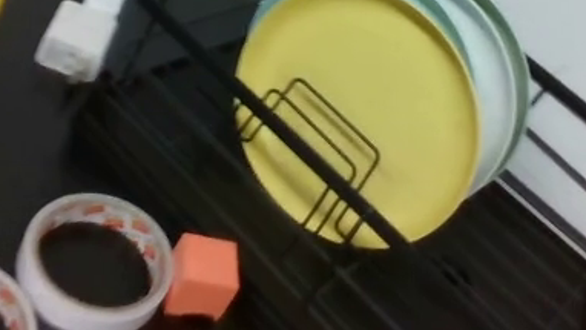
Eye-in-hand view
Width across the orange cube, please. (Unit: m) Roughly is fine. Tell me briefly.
The estimated width of the orange cube is 0.04 m.

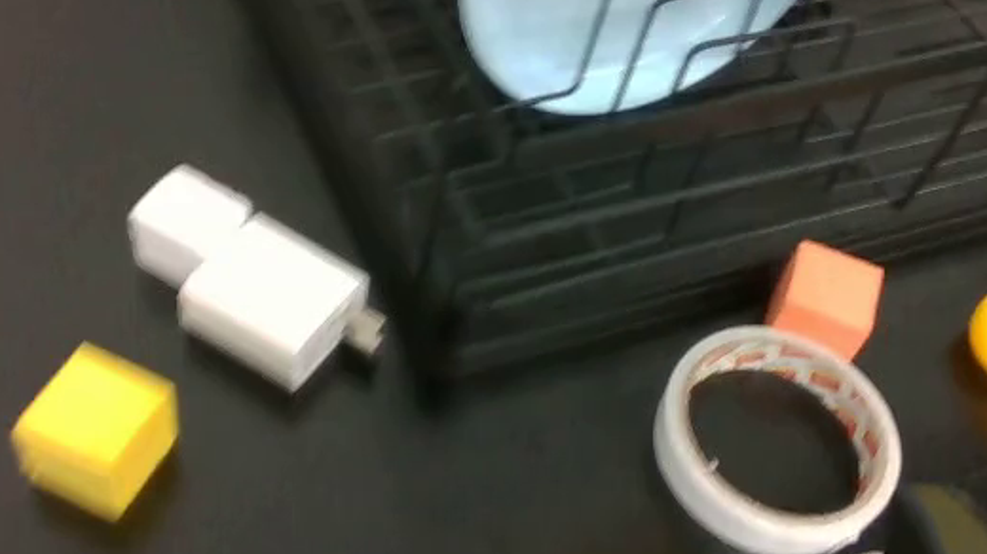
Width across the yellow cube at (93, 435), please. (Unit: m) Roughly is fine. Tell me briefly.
The estimated width of the yellow cube at (93, 435) is 0.05 m.

